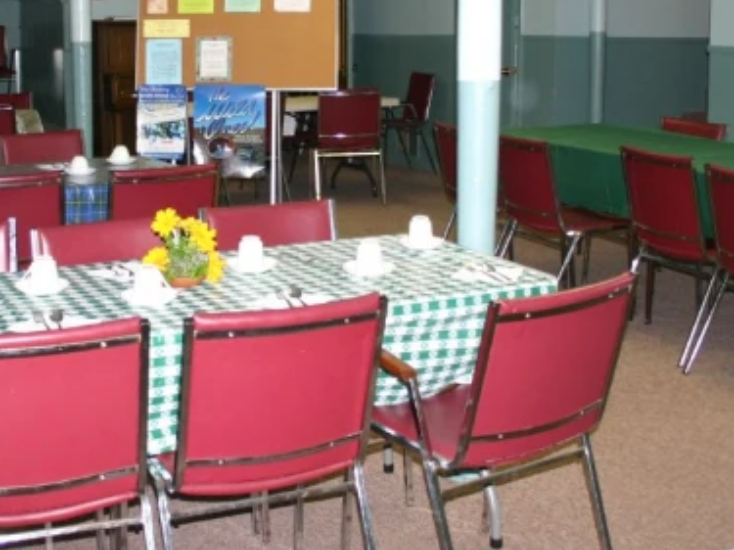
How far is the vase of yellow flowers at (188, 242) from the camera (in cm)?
333.4
